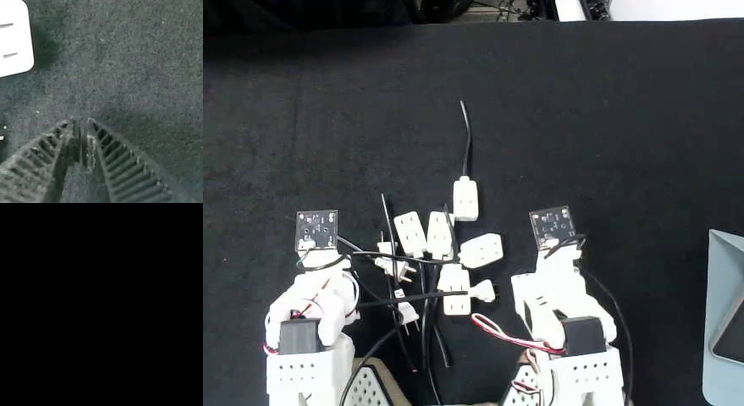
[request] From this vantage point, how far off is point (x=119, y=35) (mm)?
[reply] Roughly 137 mm.
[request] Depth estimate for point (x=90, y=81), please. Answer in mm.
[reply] Roughly 137 mm.
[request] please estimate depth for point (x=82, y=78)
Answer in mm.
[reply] Roughly 137 mm.
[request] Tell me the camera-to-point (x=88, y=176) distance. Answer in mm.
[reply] Roughly 133 mm.
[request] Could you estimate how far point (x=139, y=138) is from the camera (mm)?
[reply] Roughly 136 mm.
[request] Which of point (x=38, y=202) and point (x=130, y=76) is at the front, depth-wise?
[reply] Point (x=38, y=202).
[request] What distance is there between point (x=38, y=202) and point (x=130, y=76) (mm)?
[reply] Roughly 70 mm.
